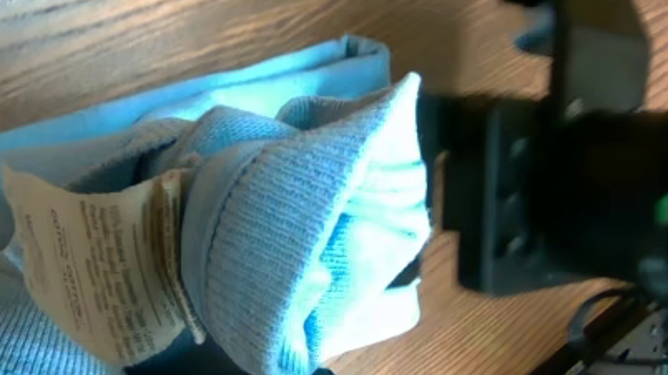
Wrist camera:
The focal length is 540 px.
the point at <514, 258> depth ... 181 millimetres.
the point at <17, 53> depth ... 193 millimetres.
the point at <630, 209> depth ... 160 millimetres.
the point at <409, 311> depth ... 285 millimetres.
